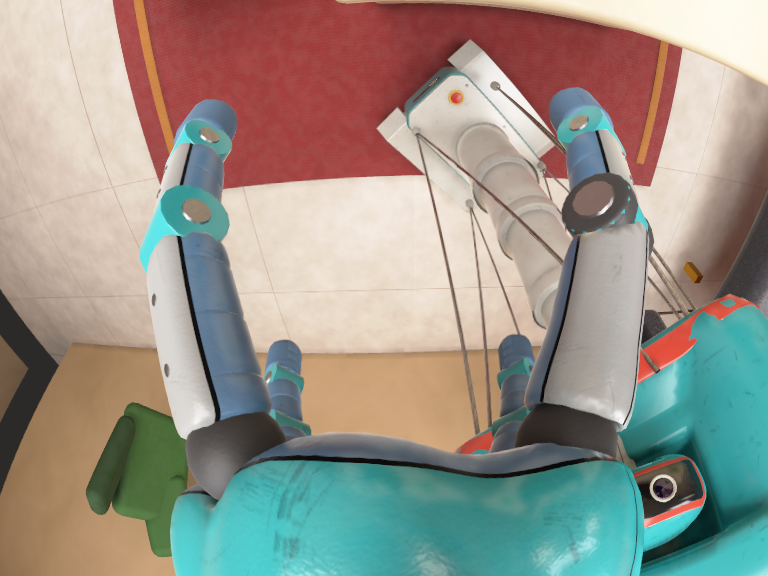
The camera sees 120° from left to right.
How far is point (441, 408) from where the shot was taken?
5.932 ft

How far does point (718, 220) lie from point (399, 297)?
1.869 m

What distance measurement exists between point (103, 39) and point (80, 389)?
2.197 m

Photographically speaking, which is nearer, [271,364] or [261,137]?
[271,364]

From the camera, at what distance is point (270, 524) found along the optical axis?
27 mm

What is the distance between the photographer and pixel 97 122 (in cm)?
114.0

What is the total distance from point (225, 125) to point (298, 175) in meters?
1.369

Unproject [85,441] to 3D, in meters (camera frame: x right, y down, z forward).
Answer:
(-1.841, 0.947, 1.590)

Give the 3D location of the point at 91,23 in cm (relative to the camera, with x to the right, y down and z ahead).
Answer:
(-116.2, -105.1, 84.5)

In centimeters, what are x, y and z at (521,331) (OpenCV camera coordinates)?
(78.4, 24.8, 197.9)

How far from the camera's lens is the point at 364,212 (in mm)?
1491

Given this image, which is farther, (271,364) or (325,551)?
(271,364)

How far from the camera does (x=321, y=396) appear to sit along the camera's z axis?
74.56 inches

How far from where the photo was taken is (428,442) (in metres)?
1.668

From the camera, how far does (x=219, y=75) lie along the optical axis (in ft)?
3.520

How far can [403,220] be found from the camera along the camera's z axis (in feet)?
4.969

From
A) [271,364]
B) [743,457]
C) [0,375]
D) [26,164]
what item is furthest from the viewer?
[0,375]

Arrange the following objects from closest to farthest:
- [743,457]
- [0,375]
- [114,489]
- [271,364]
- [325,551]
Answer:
[325,551], [271,364], [743,457], [114,489], [0,375]

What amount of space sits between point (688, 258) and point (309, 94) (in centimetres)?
212.0

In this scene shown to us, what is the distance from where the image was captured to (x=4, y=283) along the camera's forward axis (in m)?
1.783

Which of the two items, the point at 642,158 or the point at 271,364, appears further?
the point at 642,158

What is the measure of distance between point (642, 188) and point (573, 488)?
5.956ft

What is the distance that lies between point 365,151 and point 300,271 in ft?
2.221
